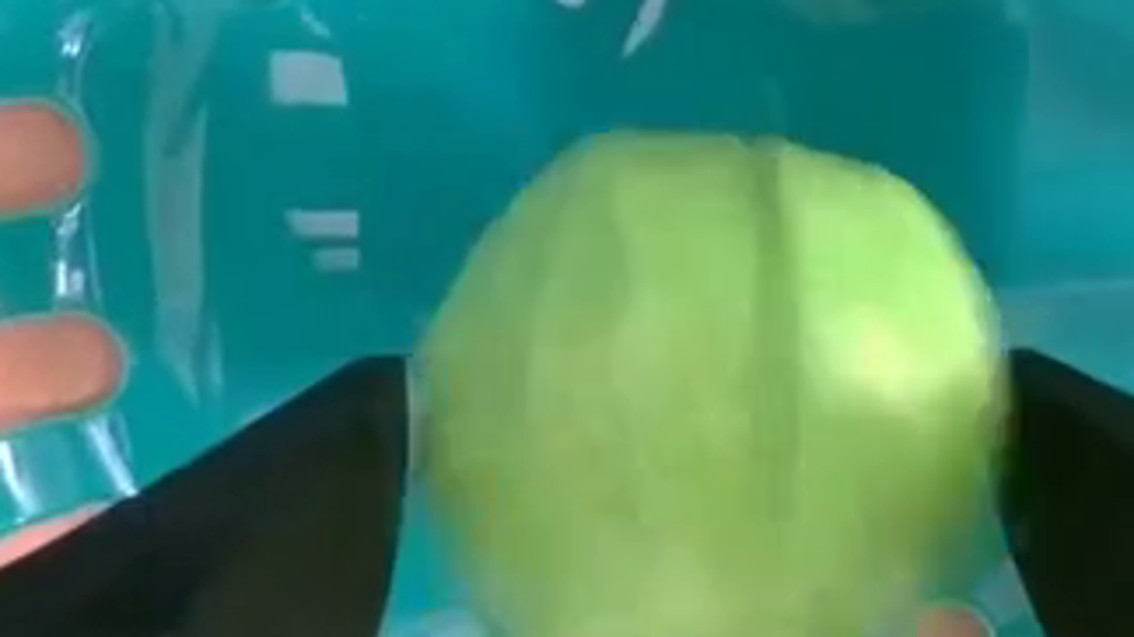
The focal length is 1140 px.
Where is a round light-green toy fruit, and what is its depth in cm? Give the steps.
Location: (708, 362)
Edges: (425, 407), (1006, 407)
Size in pixels = 1006 - 425 = 581 px
Real size ≈ 5.3 cm
Distance = focal length · real size / size in pixels = 1140 · 5.3 / 581 = 10.4 cm
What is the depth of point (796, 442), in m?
0.097
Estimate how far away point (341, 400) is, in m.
0.093
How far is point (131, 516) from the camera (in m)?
0.072
